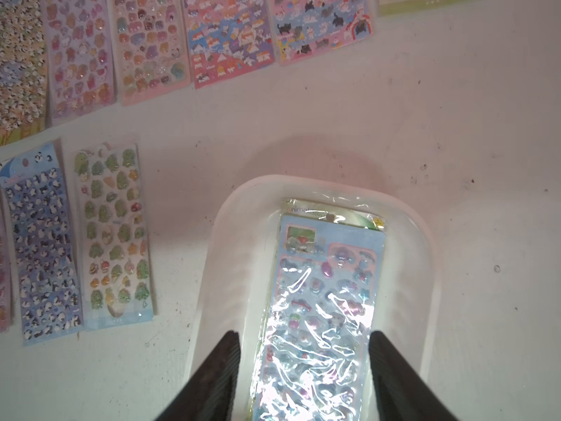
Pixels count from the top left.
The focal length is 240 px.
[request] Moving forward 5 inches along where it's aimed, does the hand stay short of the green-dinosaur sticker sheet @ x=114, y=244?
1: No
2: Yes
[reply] 2: Yes
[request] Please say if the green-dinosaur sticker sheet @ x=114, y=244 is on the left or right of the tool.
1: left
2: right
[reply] 1: left
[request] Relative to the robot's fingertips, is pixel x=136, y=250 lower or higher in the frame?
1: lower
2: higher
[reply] 2: higher
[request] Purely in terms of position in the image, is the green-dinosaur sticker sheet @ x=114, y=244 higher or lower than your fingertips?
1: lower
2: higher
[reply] 2: higher
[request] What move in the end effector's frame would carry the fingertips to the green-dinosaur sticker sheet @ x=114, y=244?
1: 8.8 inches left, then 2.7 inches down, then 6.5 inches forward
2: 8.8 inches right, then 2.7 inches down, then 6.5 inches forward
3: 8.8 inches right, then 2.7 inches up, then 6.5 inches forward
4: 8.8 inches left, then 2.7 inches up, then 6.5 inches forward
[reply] 1: 8.8 inches left, then 2.7 inches down, then 6.5 inches forward
